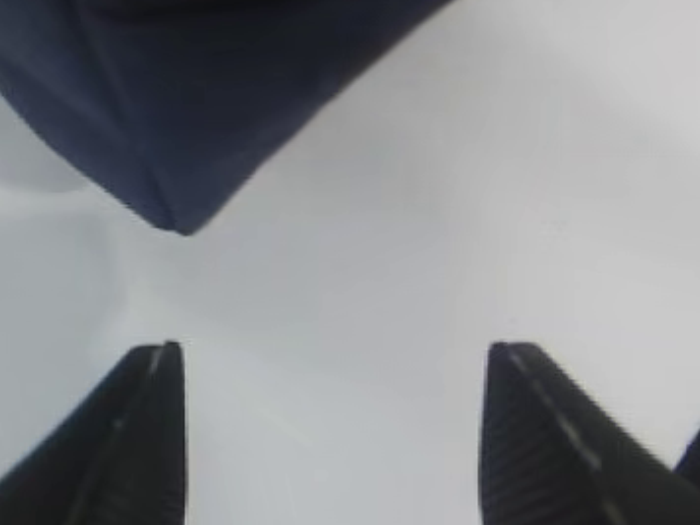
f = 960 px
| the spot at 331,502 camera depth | 9.2 in |
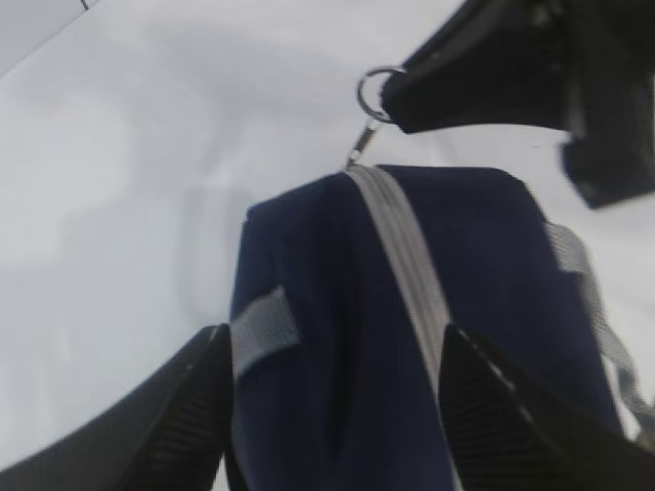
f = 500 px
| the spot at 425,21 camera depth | 19.4 in |
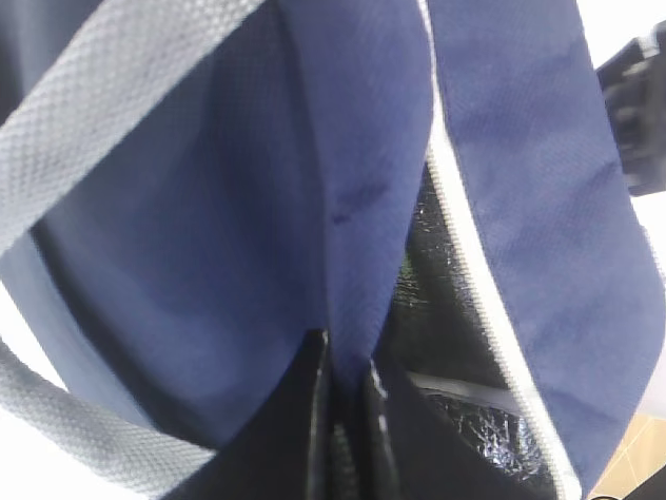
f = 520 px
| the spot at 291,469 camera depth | 2.7 in |
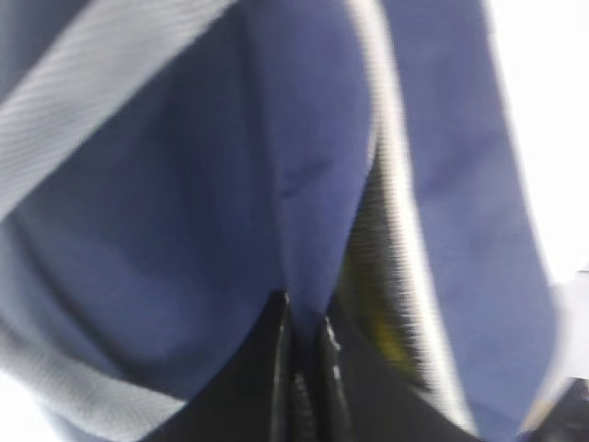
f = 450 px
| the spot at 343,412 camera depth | 2.7 in |
